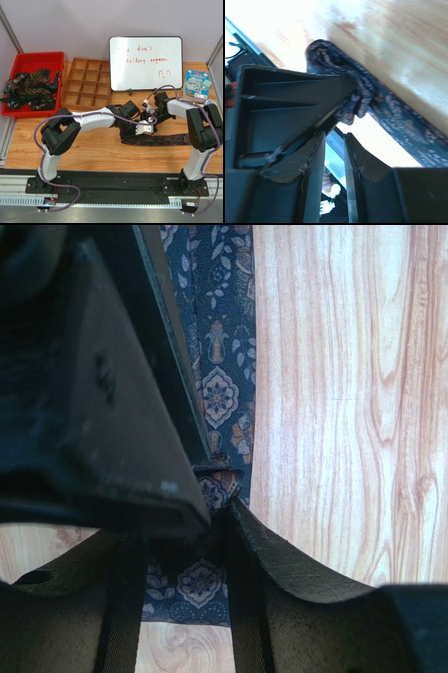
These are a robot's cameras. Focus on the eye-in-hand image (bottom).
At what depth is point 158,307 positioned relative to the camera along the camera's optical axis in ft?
0.24

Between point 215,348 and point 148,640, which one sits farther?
point 148,640

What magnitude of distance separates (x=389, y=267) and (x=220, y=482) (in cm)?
9.6

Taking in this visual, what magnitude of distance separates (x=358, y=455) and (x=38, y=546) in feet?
0.44

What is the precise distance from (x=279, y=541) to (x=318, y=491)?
0.228 ft

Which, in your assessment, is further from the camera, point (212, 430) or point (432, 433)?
point (432, 433)

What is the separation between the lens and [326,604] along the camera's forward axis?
0.144 feet

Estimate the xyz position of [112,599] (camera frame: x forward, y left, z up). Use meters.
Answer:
(0.069, 0.020, -0.026)

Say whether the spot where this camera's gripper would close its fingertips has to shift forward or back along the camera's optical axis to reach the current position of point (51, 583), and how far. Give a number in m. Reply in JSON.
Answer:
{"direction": "back", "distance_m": 0.082}

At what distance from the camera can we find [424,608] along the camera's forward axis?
1.35 inches

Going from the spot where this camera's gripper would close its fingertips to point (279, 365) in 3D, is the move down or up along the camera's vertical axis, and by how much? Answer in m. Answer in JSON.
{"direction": "up", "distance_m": 0.051}

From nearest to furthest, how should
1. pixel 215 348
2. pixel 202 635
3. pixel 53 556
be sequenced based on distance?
pixel 215 348
pixel 53 556
pixel 202 635

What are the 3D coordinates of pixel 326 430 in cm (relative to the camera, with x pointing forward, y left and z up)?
(16.1, -3.9, 0.7)

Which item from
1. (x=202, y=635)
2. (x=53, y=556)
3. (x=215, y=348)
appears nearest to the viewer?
(x=215, y=348)

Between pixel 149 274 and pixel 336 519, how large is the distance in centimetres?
13.4

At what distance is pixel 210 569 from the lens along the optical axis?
0.14m

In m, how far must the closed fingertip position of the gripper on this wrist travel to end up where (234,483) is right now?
0.02

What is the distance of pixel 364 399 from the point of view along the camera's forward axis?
15.9 centimetres

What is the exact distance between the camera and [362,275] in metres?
0.15

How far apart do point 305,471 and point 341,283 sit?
0.229 ft

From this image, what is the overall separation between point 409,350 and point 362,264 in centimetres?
3.6

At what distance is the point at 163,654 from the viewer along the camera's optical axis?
0.18 meters

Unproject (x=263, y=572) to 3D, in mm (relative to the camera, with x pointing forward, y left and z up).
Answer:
(80, -8, -24)

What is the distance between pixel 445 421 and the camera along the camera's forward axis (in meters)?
0.17

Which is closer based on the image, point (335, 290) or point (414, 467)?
point (335, 290)

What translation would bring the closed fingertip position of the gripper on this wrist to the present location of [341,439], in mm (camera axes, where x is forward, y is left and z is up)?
(14, -59, 24)

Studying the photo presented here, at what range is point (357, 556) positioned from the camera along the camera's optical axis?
0.586 ft
